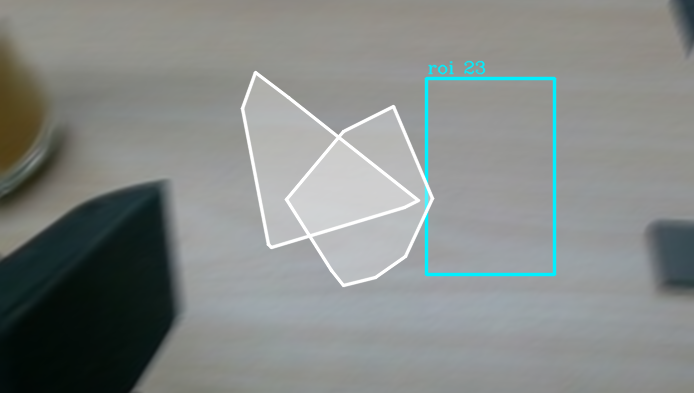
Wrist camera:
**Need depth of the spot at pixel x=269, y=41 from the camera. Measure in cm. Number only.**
22.0

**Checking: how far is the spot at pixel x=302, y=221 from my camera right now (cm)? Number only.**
16.3

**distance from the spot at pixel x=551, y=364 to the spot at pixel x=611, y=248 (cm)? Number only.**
3.7

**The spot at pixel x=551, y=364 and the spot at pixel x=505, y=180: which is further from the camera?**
spot at pixel x=505, y=180

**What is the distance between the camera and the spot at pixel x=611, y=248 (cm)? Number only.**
14.6

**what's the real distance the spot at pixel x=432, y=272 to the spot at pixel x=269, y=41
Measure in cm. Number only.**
11.6

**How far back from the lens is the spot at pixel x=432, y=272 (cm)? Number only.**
14.8

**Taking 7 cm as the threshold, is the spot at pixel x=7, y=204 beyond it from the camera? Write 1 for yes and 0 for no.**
1

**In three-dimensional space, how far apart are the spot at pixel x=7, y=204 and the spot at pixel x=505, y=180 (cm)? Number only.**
14.3

